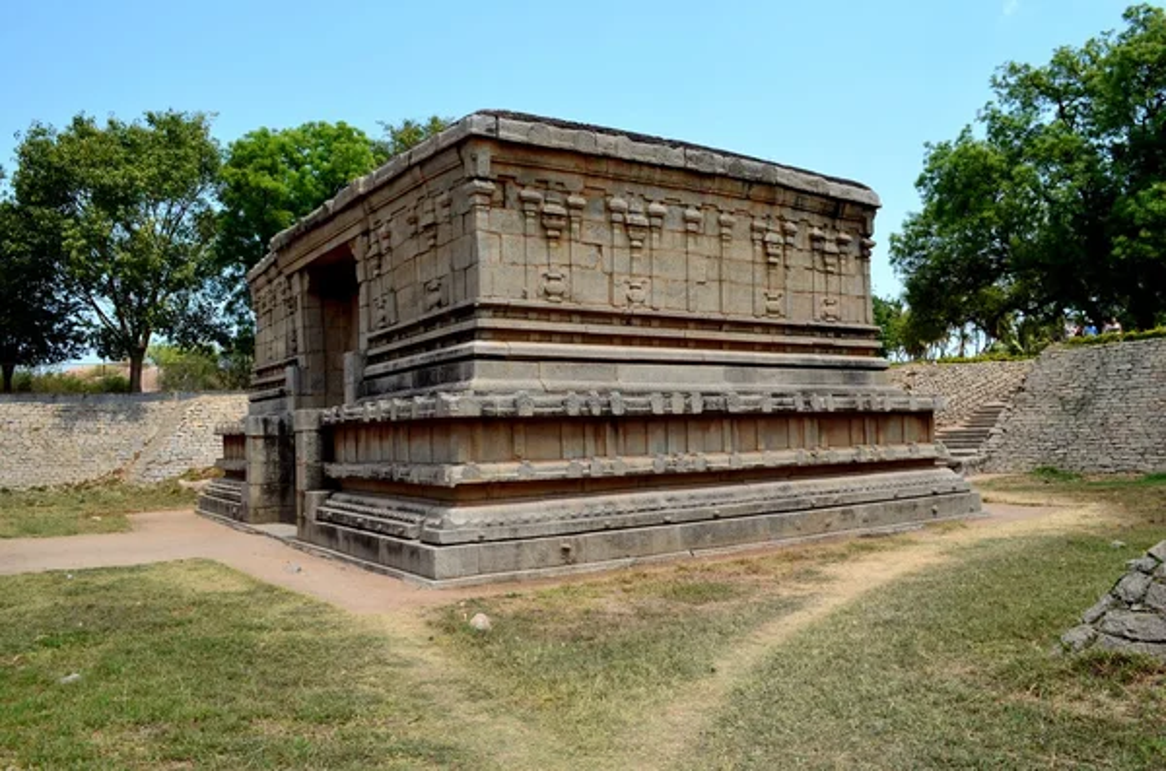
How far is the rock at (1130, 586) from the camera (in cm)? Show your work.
Opposite edges: (1141, 573), (1122, 601)
True size ≈ 21.2 cm
Apparent size = √((1141 - 1122)² + (601 - 573)²) = 34 px
Focal length ≈ 920 px
Depth = focal length · true size / apparent size = 920 · 21.2 / 34 = 573.6 cm
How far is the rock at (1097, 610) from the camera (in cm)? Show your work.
Opposite edges: (1083, 622), (1113, 596)
True size ≈ 24.9 cm
Apparent size = √((1113 - 1083)² + (622 - 596)²) = 40 px
Depth = focal length · true size / apparent size = 920 · 24.9 / 40 = 572.7 cm
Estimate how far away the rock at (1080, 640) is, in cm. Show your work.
Opposite edges: (1061, 637), (1095, 637)
True size ≈ 21.5 cm
Apparent size = 1095 - 1061 = 34 px
Depth = focal length · true size / apparent size = 920 · 21.5 / 34 = 581.8 cm
